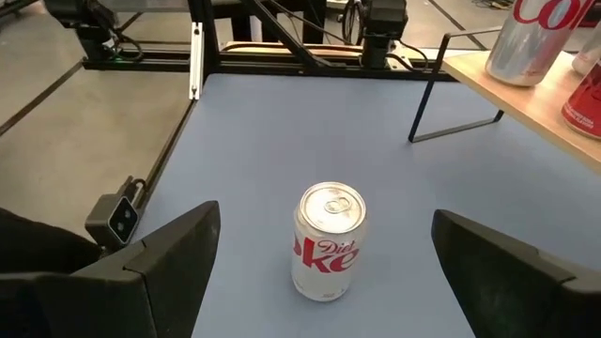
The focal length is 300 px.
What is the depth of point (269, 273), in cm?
33.9
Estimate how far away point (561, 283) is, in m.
0.061
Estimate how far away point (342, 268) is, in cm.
26.4
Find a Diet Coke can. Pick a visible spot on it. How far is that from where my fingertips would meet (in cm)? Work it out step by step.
Where the fingertips would meet: pixel (333, 222), depth ≈ 10.9 cm
Diet Coke can: pixel (331, 229), depth ≈ 24.0 cm
Forward = object depth − fingertip depth = 24.0 − 10.9 = 13.1 cm
Right of the fingertips ≈ 1.1 cm
Down from the fingertips ≈ 2.8 cm
Straight-line distance = √(forward² + right² + down²) = √(13.1² + 1.1² + 2.8²) = 13.4 cm
